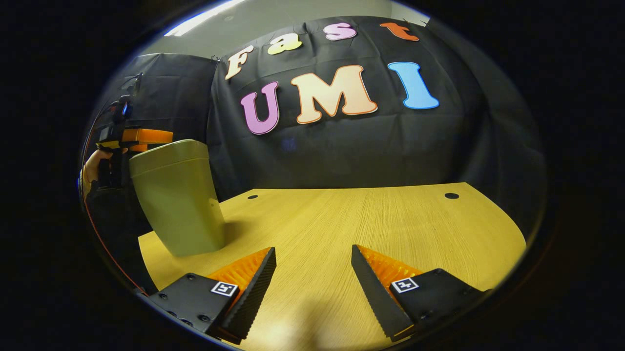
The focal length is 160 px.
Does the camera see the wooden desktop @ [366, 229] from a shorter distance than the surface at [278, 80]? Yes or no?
yes
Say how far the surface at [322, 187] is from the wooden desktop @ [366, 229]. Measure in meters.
0.425
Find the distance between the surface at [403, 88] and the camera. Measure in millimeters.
432
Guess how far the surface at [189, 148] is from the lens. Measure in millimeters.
233
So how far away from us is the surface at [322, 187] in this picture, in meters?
0.741
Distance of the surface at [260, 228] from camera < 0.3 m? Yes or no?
no
